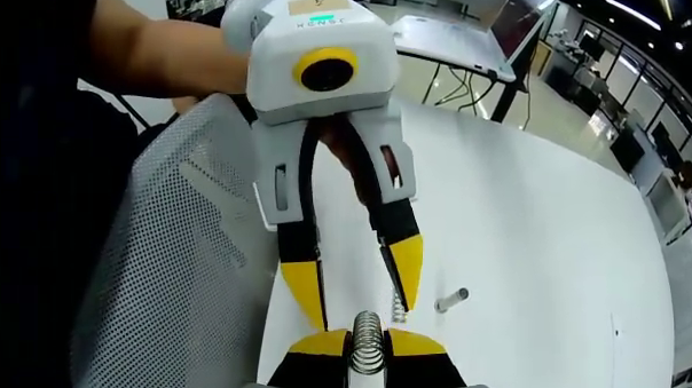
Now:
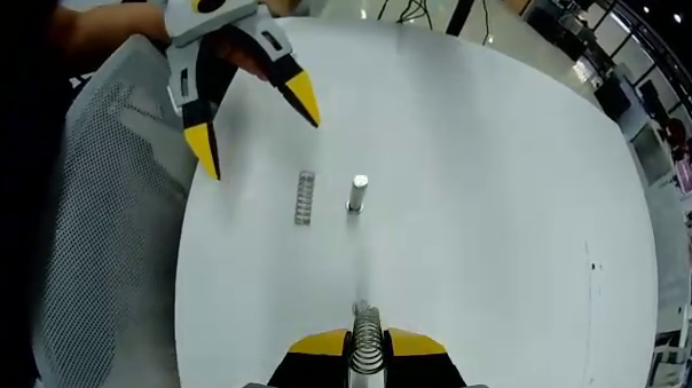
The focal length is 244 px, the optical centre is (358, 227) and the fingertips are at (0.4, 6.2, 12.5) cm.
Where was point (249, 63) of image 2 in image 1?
[346, 165]
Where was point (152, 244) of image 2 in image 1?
[232, 324]
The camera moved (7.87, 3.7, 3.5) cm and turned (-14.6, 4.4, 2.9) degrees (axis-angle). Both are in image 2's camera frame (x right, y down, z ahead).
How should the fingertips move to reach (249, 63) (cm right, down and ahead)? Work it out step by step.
In image 1: (346, 165)
Lens distortion: too large to triangulate
Estimated depth ≈ 17.2 cm
Right of the camera ≈ -10.2 cm
Down from the camera ≈ -15.3 cm
From the fingertips = (right, down, depth) - fingertips = (-10.2, -15.3, 17.2) - (0.4, 6.2, 12.5) = (-10.6, -21.5, 4.7) cm
Is that point where the fingertips would close? no
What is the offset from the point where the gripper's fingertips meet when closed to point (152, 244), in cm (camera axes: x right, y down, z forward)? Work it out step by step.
In image 1: (232, 324)
Lens distortion: too large to triangulate
Estimated depth ≈ 20.1 cm
Right of the camera ≈ -23.2 cm
Down from the camera ≈ 1.9 cm
From the fingertips = (right, down, depth) - fingertips = (-23.2, 1.9, 20.1) - (0.4, 6.2, 12.5) = (-23.6, -4.3, 7.6) cm
Is that point where the fingertips would close? no
